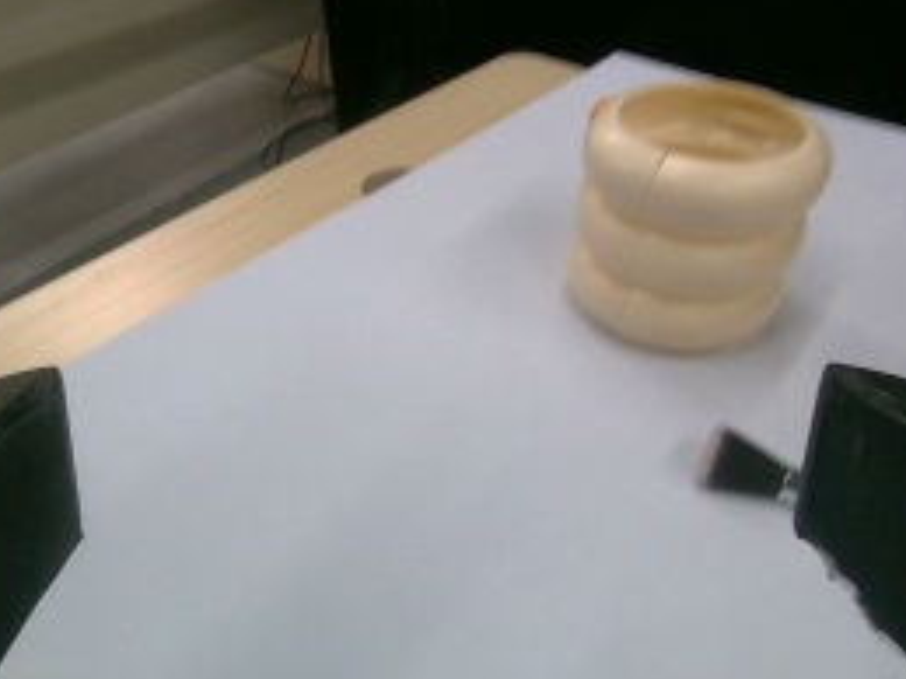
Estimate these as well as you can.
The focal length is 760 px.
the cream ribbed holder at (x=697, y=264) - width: 9.3 cm
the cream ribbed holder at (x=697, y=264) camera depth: 32.1 cm
